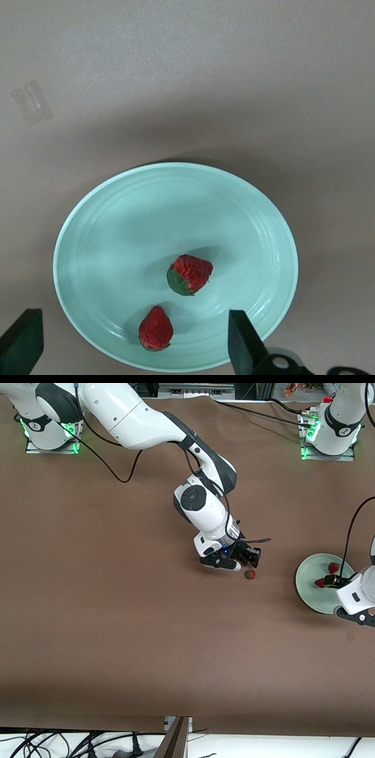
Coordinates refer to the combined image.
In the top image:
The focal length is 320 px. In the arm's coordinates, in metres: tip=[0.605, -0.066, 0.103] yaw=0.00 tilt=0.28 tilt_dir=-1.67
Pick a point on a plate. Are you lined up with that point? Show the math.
Plate: at (105, 259)
Going straight down, the gripper lands at: (147, 226)
Offset right in the picture ≈ -0.037 m
Offset up in the picture ≈ -0.031 m
Picture right, in the arm's axes = (cos(yaw), sin(yaw)) = (cos(0.00), sin(0.00)) = (1.000, 0.000)
Picture up, in the arm's axes = (-sin(yaw), cos(yaw)) = (0.000, 1.000)
Move = offset right * picture right + offset up * picture up = -0.037 * (1.000, 0.000) + (-0.031) * (0.000, 1.000) = (-0.037, -0.031) m
Target = tip + move = (0.605, -0.066) + (-0.037, -0.031) = (0.568, -0.097) m
Distance to move = sqrt((-0.037)^2 + (-0.031)^2) = 0.048 m
Lined up (within 0.02 m)? 0.048 >= 0.02, so no
